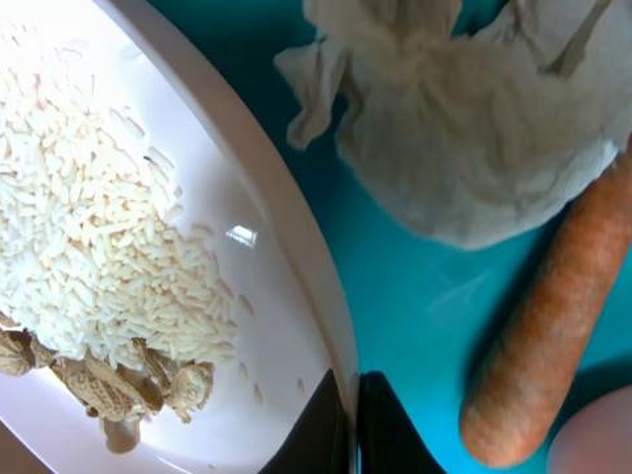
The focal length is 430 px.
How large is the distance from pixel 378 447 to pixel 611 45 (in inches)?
3.22

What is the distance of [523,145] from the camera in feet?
0.269

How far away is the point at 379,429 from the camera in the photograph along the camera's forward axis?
2.57 inches

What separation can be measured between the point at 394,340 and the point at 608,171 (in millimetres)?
95

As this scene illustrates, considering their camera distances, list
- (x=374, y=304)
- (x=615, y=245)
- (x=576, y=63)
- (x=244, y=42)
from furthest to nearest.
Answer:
(x=374, y=304) > (x=244, y=42) > (x=615, y=245) > (x=576, y=63)

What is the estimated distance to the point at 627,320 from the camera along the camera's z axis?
0.426ft

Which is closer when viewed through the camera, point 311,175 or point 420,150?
point 420,150

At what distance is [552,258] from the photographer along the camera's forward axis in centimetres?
11.6

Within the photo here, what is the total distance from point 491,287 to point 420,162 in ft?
0.216

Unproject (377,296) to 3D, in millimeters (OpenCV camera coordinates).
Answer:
(23, 22, 155)

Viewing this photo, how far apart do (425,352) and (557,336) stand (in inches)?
2.12

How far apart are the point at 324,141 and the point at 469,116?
0.056 m

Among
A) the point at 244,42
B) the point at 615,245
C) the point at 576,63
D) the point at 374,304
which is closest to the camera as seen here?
the point at 576,63

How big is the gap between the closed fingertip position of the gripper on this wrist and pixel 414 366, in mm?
80

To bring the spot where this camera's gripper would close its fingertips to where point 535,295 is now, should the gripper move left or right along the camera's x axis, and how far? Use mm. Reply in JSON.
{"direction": "right", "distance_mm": 57}

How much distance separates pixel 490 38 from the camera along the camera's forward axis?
0.269ft

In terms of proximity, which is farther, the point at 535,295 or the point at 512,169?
the point at 535,295

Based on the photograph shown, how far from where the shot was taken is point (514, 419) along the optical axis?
0.429ft

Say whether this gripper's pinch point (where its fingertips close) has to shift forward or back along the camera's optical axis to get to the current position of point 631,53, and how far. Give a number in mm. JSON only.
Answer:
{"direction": "back", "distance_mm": 19}

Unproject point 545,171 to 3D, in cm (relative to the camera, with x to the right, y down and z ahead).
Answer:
(4.7, -1.3, 8.3)

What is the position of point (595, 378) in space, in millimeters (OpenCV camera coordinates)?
(100, 51, 143)

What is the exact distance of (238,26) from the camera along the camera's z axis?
0.407ft

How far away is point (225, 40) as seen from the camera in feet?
0.417

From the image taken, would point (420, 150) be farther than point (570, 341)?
No

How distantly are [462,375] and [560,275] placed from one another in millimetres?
65

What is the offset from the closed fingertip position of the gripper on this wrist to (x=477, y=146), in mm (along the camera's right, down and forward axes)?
(25, -53, -9)

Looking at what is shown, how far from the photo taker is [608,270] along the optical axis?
107 millimetres
